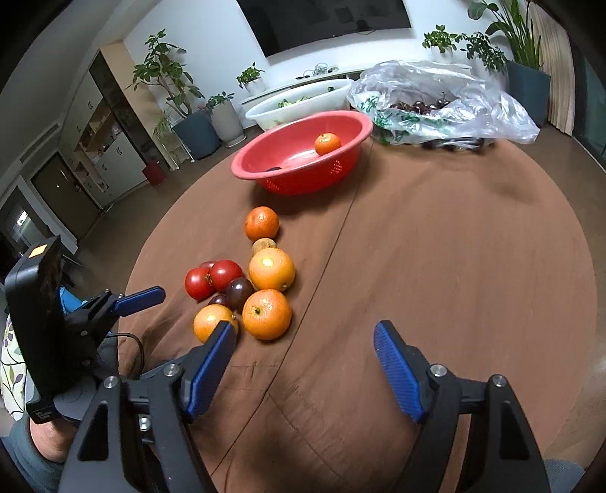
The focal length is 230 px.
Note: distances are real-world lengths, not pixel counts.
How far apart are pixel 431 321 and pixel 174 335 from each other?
231 mm

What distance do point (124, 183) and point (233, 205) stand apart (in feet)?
13.636

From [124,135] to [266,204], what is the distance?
360.3cm

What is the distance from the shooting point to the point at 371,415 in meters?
0.114

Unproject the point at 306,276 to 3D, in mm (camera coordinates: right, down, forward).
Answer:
(2, 12, 198)

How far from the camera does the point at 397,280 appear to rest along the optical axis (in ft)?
0.545

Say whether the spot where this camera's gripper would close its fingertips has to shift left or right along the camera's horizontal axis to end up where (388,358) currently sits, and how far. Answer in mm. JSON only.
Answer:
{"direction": "right", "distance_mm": 37}

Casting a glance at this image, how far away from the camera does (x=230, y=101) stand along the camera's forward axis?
182.4cm

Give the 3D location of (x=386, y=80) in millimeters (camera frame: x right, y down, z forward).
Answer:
(137, -304, 281)

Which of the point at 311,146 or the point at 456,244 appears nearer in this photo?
the point at 456,244

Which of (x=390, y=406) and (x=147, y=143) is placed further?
(x=147, y=143)

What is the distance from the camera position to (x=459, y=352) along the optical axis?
0.383 feet

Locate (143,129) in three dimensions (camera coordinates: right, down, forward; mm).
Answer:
(-2138, -1762, 2146)

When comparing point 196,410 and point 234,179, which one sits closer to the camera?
point 196,410

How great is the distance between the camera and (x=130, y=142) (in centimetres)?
228.9

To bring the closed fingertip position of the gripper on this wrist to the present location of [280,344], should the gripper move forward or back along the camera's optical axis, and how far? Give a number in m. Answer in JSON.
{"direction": "forward", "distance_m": 0.037}

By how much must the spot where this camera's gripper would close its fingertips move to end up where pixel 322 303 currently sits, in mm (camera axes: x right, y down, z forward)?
(13, -5, 47)

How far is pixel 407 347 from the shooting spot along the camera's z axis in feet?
0.286

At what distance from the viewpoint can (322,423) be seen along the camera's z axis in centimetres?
12.0

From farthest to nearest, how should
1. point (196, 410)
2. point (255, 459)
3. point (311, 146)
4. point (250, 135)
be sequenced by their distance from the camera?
point (250, 135) > point (311, 146) > point (255, 459) > point (196, 410)

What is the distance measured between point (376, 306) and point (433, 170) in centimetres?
19.1

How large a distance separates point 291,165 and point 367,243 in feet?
0.671

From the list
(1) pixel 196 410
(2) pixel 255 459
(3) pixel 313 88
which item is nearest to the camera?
(1) pixel 196 410

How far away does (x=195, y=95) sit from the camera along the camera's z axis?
5.738 feet

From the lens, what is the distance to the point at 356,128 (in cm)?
27.3

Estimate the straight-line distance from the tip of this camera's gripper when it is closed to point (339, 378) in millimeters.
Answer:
45
